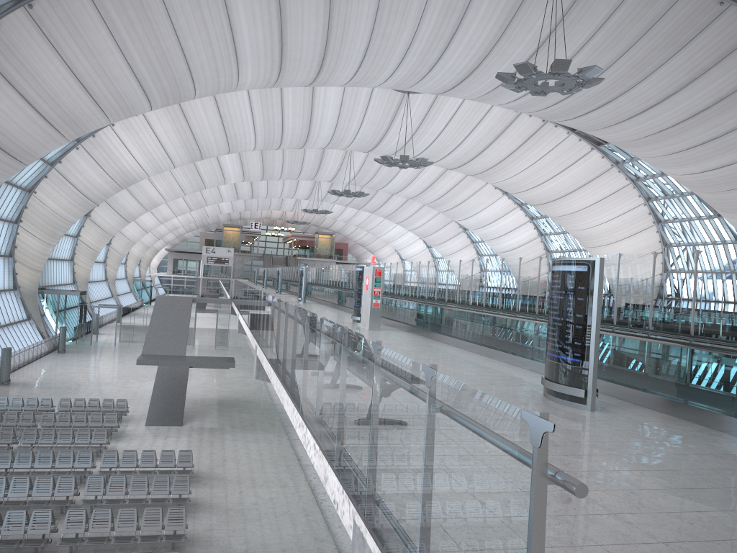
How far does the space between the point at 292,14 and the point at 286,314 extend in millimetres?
21113

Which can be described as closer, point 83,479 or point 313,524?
point 313,524

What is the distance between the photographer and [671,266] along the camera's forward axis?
1034cm

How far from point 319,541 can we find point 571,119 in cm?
2895

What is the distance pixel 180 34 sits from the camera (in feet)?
83.7

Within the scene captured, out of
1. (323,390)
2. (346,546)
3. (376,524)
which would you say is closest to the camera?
(376,524)

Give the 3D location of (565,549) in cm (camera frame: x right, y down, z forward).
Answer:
(110, 152, 356)

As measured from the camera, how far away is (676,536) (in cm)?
385

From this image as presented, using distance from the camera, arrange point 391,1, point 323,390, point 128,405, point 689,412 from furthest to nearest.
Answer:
1. point 128,405
2. point 391,1
3. point 689,412
4. point 323,390

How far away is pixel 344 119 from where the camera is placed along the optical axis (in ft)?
150

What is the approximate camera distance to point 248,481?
64.3 ft

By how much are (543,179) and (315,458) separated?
1914 inches

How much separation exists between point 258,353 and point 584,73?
1658 cm

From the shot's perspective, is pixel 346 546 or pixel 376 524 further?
pixel 346 546

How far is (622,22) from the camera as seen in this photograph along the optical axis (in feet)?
91.5

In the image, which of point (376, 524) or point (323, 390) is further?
point (323, 390)

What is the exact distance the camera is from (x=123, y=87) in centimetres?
2712

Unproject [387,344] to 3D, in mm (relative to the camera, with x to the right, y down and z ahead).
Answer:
(430, 1534, 14396)

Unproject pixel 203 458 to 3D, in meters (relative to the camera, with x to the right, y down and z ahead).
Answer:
(-5.61, 6.17, 21.68)

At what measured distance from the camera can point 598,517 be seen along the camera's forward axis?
4.10m

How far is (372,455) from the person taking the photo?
369 cm

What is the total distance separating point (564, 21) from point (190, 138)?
1041 inches

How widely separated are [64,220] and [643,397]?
145ft
